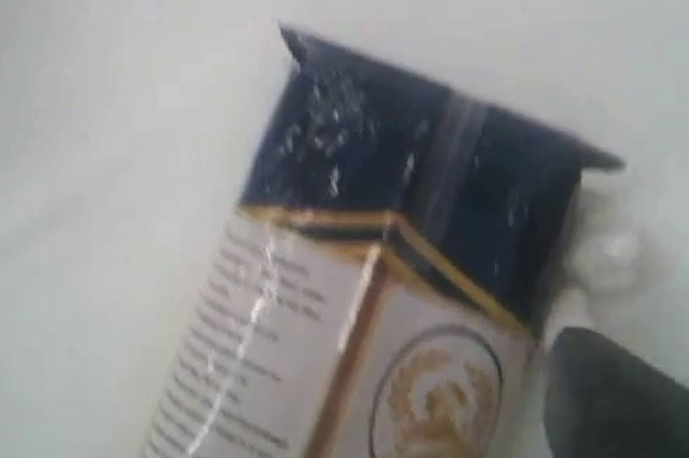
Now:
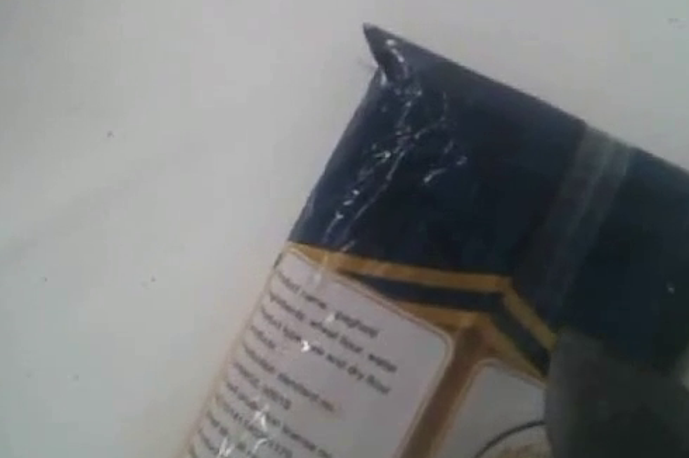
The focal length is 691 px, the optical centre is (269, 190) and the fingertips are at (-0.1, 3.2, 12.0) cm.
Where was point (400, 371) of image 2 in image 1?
[327, 300]
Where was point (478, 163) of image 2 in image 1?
[374, 126]
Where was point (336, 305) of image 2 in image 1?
[274, 252]
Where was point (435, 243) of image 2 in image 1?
[345, 192]
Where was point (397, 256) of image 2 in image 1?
[317, 205]
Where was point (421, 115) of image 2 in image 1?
[328, 93]
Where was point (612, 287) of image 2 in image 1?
[481, 214]
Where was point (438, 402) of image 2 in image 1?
[358, 323]
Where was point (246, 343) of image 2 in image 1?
[206, 296]
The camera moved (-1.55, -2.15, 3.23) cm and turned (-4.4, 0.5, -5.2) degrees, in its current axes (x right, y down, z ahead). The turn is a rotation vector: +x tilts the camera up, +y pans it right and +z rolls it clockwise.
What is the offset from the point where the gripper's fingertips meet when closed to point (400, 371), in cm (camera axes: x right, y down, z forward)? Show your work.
Same point in image 1: (327, 300)
Lens distortion: small
Corrected for the turn = (327, 300) rotated by (4.4, -0.5, 5.2) degrees = (313, 251)
Shift in y = 251 − 371 = -120 px
Pixels from centre = 251 − 190 = 61 px
Depth = (focal length × move down − pixels from centre × move ahead) ÷ shift = (691 × (-2.15) − 61 × 3.23) ÷ (-120) = (-1485.65 − 197.03) ÷ (-120) = -1682.68 ÷ (-120) = 14.0 cm
Right of the camera = (x − centre x) × depth ÷ focal length = (400 − 269) × 14.0 ÷ 691 = 2.7 cm
Down from the camera = (y − centre y) × depth ÷ focal length = (371 − 190) × 14.0 ÷ 691 = 3.7 cm
Offset = (right, down, depth) − fingertips = (2.7, 3.7, 14.0) − (-0.1, 3.2, 12.0) = (2.8, 0.5, 2.0) cm
If I closed now, would that point be between the fingertips? no
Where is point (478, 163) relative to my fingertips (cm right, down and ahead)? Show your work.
Same point in image 1: (374, 126)
Lens distortion: small
Corrected for the turn = (374, 126) rotated by (4.4, -0.5, 5.2) degrees = (377, 82)
Shift in x = 377 − 478 = -101 px
Pixels from centre = 377 − 269 = 108 px
Depth = (focal length × move right − pixels from centre × move ahead) ÷ shift = (691 × (-1.55) − 108 × 3.23) ÷ (-101) = (-1071.05 − 348.84) ÷ (-101) = -1419.89 ÷ (-101) = 14.1 cm
Right of the camera = (x − centre x) × depth ÷ focal length = (478 − 269) × 14.1 ÷ 691 = 4.3 cm
Down from the camera = (y − centre y) × depth ÷ focal length = (163 − 190) × 14.1 ÷ 691 = -0.6 cm
Offset = (right, down, depth) − fingertips = (4.3, -0.6, 14.1) − (-0.1, 3.2, 12.0) = (4.4, -3.8, 2.1) cm
If I closed now, would that point be between the fingertips? no
